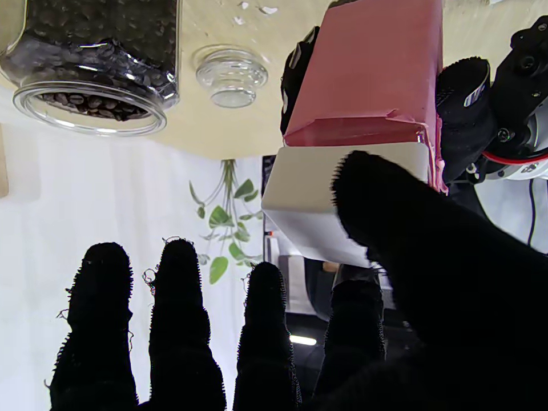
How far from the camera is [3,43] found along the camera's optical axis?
168 mm

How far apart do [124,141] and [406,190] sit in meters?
0.72

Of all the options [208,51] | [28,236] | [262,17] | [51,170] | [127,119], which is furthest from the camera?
[51,170]

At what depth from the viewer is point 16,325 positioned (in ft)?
1.38

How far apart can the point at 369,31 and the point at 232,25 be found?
0.23 meters

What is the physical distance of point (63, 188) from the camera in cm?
51.8

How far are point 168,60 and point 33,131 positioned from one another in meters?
0.43

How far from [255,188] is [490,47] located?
853mm

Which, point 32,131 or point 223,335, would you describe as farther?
point 223,335

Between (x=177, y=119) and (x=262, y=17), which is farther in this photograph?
(x=177, y=119)

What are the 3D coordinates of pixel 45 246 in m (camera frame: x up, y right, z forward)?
(-0.066, -0.365, 0.474)

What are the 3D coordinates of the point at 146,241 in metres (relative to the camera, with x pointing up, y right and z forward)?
(-0.082, -0.290, 0.691)

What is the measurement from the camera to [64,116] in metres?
0.22

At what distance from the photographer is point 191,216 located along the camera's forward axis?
898 millimetres

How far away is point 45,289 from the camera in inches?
18.30

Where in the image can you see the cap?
[305, 188]

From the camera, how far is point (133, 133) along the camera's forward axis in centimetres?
25.6

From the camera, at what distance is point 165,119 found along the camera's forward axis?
22.4 cm
